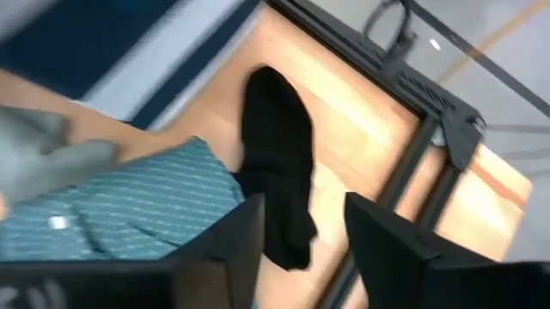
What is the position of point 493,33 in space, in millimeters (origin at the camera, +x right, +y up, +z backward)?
(1046, 591, -1320)

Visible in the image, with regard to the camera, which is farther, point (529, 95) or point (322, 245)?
point (529, 95)

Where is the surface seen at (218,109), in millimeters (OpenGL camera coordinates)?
(-68, 55, -325)

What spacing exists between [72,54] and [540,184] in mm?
1639

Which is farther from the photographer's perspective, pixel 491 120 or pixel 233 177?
pixel 491 120

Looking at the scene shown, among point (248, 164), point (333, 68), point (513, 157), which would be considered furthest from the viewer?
point (513, 157)

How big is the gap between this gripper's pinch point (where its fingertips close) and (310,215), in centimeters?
20.7

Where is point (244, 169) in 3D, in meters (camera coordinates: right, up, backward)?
(-0.035, -0.014, -0.309)

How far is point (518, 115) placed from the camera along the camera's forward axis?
4.116 ft

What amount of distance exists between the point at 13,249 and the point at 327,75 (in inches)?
14.18

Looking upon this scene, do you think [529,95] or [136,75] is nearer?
[136,75]

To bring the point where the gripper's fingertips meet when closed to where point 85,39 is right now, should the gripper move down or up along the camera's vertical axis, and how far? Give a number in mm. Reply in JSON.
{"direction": "up", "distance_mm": 70}

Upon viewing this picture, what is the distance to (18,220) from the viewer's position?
22.5 cm

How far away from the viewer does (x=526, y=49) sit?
1.33m

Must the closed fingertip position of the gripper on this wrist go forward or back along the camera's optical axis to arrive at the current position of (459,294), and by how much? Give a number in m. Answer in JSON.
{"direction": "back", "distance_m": 0.062}

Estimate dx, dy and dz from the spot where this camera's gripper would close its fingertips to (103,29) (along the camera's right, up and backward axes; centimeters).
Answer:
(-8.9, 7.6, -1.5)

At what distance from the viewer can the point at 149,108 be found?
22.5 cm

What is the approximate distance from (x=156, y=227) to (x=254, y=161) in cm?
12.0

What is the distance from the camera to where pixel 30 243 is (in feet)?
0.74

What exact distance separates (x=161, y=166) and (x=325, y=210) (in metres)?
0.19

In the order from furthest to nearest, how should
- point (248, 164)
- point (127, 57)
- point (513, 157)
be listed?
1. point (513, 157)
2. point (248, 164)
3. point (127, 57)

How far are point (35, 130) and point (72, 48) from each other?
21.0 centimetres

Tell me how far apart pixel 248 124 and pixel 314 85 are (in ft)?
0.33

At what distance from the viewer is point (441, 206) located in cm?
33.9

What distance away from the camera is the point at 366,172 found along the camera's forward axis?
34.7 centimetres

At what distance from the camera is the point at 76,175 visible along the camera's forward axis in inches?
10.74

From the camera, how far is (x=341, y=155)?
13.52 inches
